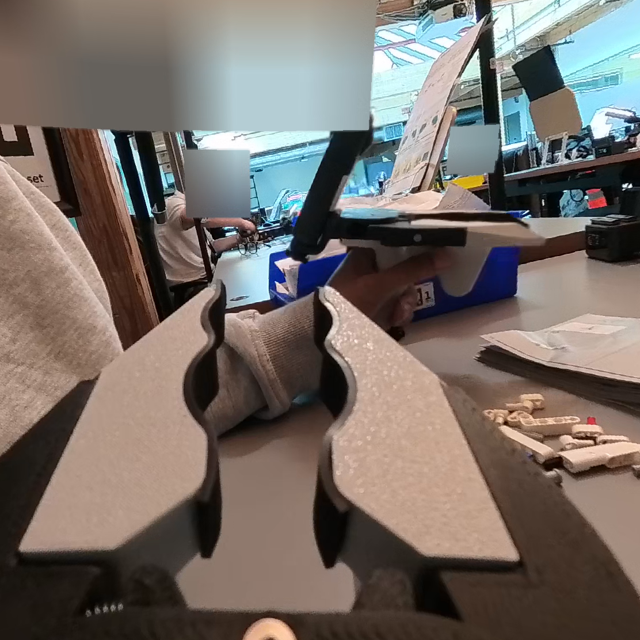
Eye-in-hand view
Query: Tell me the distance from the camera to the spot at pixel (x=24, y=333).
[a] 127 mm
[b] 250 mm
Result: [b]
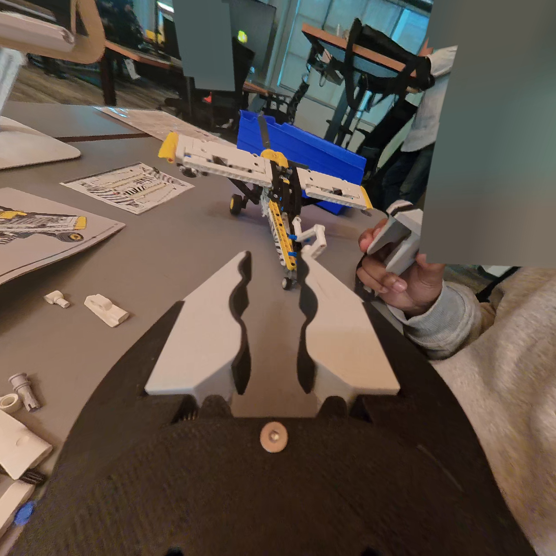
Query: Tell me the distance from the camera to the spot at pixel (x=245, y=204).
[a] 577 mm
[b] 371 mm
Result: [b]
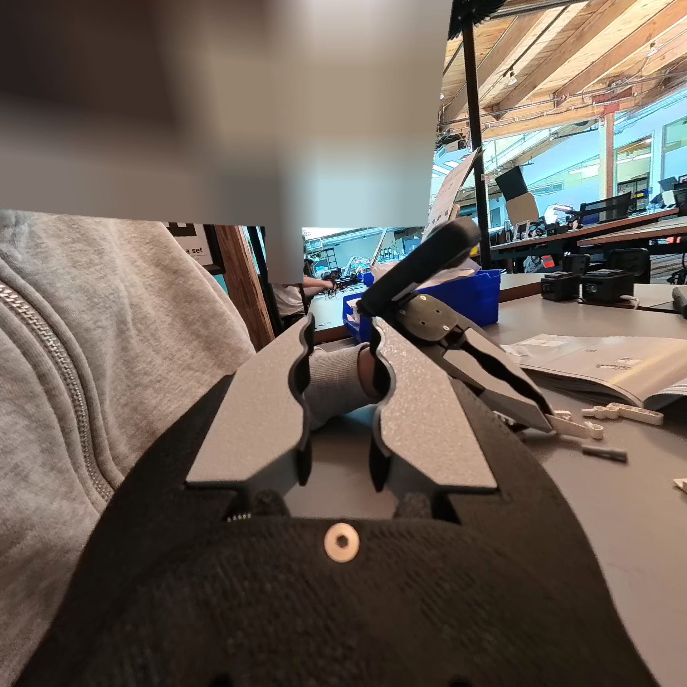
Query: Tell me the distance from the camera to the spot at pixel (x=334, y=348).
[a] 87 mm
[b] 334 mm
[c] 656 mm
[d] 170 mm
Result: [c]
